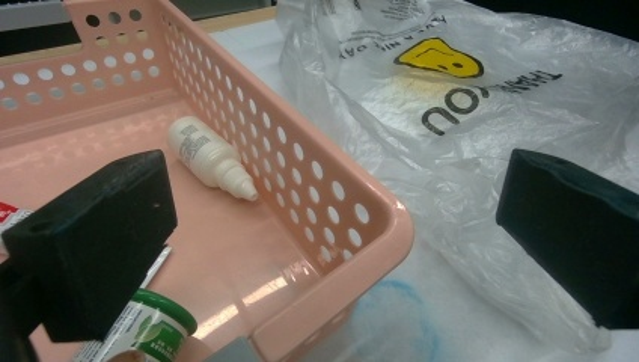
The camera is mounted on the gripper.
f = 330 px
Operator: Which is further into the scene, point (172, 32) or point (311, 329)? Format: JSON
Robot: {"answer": "point (172, 32)"}
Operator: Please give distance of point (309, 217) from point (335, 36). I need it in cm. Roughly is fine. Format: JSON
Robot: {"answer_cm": 30}
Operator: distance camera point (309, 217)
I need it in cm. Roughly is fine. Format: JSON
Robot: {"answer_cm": 17}
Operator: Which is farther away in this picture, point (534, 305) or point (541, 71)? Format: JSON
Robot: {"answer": "point (541, 71)"}
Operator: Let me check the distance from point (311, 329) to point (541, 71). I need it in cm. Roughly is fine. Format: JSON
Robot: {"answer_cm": 43}
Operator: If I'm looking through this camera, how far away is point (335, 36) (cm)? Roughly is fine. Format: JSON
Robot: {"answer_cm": 40}
